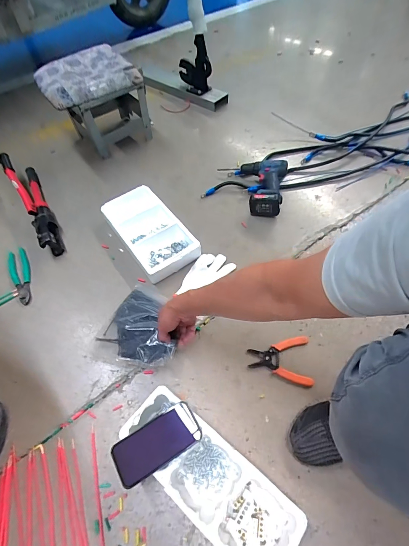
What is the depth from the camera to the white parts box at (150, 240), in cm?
90.6
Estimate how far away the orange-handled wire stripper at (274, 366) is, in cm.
70.2
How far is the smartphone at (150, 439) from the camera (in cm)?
54.8
